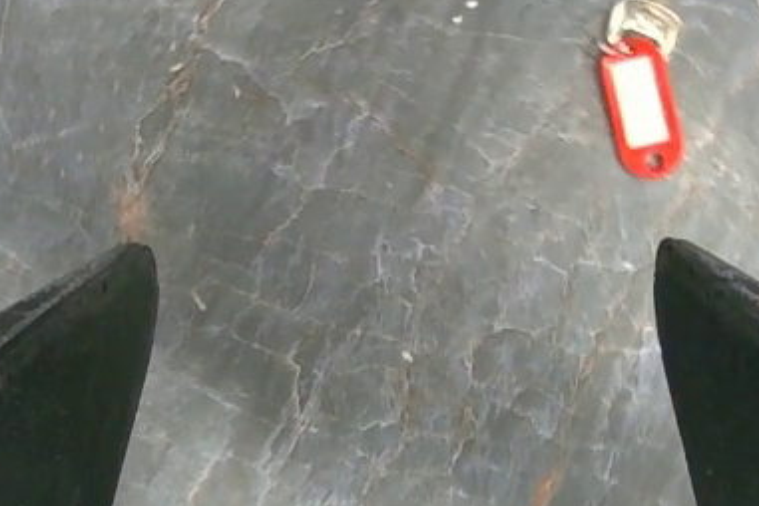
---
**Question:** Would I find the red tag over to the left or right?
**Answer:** right

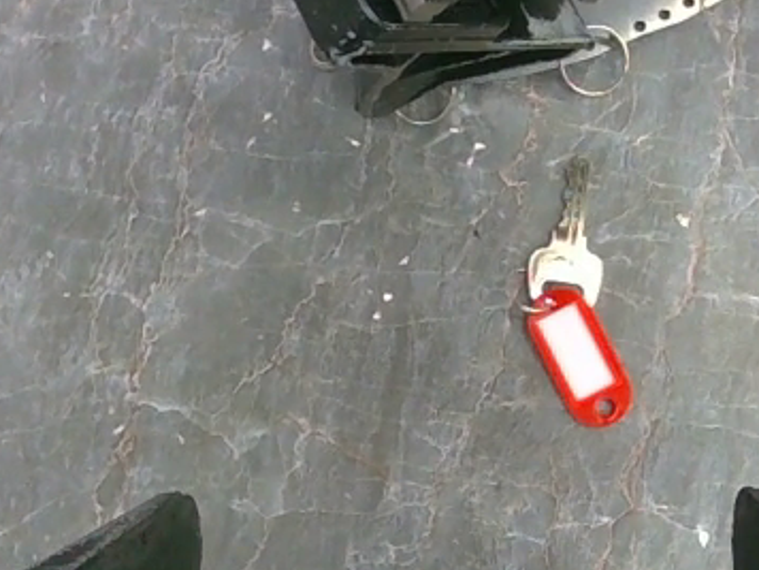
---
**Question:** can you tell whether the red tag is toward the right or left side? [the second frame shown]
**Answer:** right

